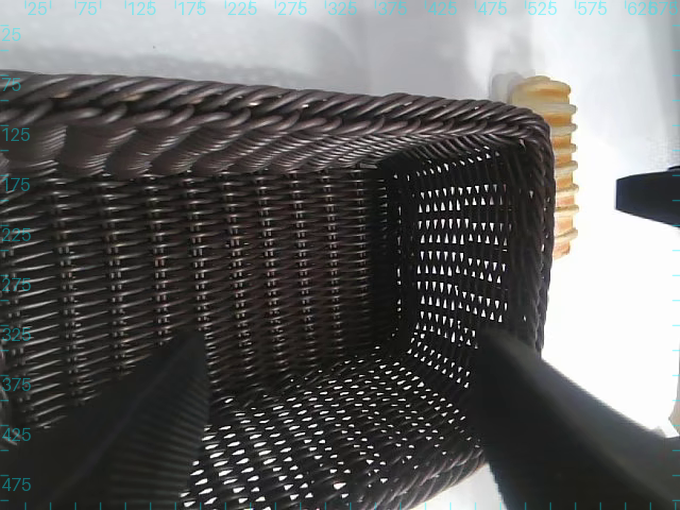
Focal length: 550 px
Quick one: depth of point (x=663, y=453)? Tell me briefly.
3.0 inches or so.

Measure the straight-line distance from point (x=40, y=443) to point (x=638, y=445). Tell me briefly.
Around 3.2 inches, point to point.

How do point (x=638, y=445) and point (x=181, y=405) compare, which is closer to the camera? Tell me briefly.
Should be point (x=638, y=445).

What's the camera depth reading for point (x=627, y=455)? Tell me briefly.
Close to 2.9 inches.

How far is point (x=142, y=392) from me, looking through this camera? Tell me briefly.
Looks like 3.4 inches.

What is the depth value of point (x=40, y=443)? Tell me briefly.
2.9 inches from the camera.

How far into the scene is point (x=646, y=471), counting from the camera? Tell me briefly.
I'd estimate 2.8 inches.

